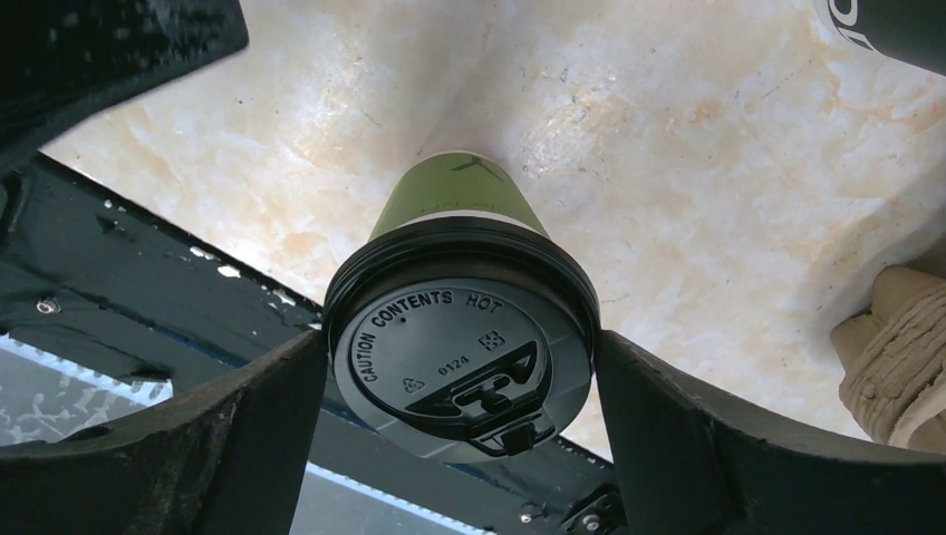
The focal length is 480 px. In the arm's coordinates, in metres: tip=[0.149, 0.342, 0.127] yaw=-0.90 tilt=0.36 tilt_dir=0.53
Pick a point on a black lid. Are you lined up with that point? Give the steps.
Black lid: pixel (461, 303)
Spot straight below the gripper: (460, 337)
Gap right in the image: about 0.000 m
Gap up in the image: about 0.019 m
Image right, in the arm's axes = (cos(yaw), sin(yaw)) = (cos(-0.90), sin(-0.90)) = (0.622, -0.783)
Image up, in the arm's axes = (-sin(yaw), cos(yaw)) = (0.783, 0.622)
Move = gap right * image right + gap up * image up = 0.000 * (0.622, -0.783) + 0.019 * (0.783, 0.622) = (0.015, 0.012) m
Goal = tip + move = (0.149, 0.342) + (0.015, 0.012) = (0.164, 0.354) m
Distance to move = sqrt(0.015^2 + 0.012^2) = 0.019 m
Lined up (within 0.02 m)? 0.019 < 0.02, so yes
